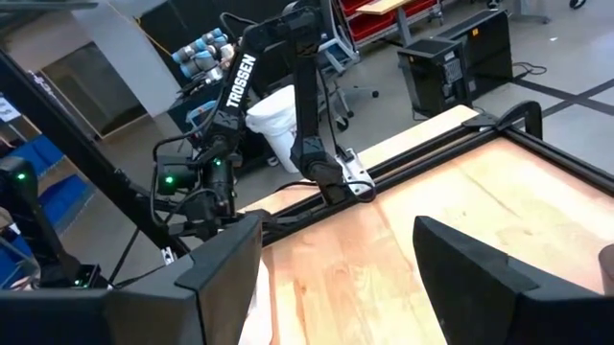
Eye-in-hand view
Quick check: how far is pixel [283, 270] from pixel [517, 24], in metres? Estimated: 3.47 meters.
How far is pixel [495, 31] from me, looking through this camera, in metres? The camera is 2.08 meters from pixel [495, 31].
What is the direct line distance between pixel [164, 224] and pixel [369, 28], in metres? Looks like 4.04 meters.
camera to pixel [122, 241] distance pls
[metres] I'd estimate 2.94 meters.
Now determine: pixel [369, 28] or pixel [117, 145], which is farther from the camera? Farther: pixel [117, 145]
